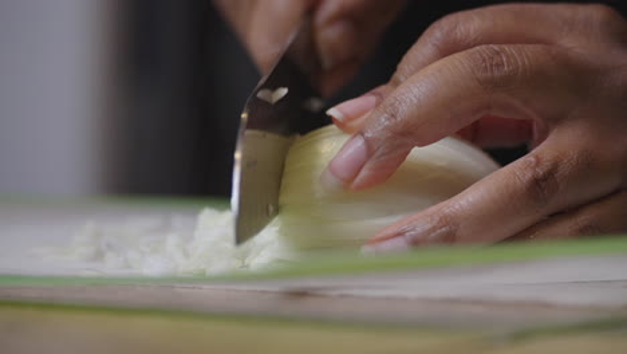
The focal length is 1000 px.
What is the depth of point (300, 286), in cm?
31.3
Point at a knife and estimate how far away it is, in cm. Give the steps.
Location: (273, 129)
Edges: (236, 242), (311, 16)
Apparent span = sqrt((311 - 236)^2 + (242 - 16)^2) = 238 px
Actual span ≈ 8.5 cm
Distance = focal length * actual span / apparent span = 1000 * 8.5 / 238 = 35.7 cm
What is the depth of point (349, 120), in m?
0.36
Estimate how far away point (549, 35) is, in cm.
38.4
